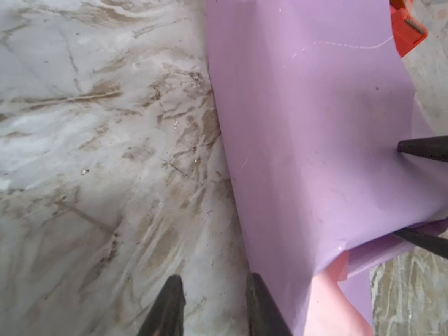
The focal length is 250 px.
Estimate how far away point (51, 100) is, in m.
0.149
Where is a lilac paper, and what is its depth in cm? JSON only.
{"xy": [311, 82], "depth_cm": 13.4}
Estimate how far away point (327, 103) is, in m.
0.133
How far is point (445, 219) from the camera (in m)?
0.155
